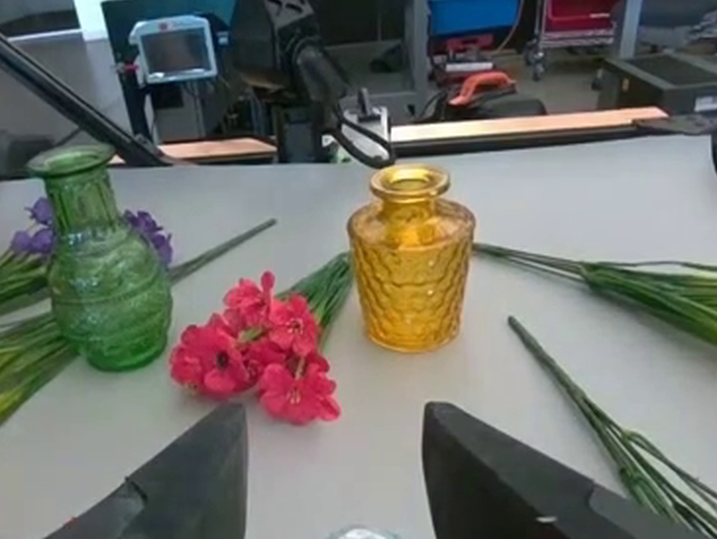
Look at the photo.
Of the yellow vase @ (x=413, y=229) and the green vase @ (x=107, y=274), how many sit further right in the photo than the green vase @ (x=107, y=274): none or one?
One
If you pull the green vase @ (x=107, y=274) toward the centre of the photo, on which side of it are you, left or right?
Right
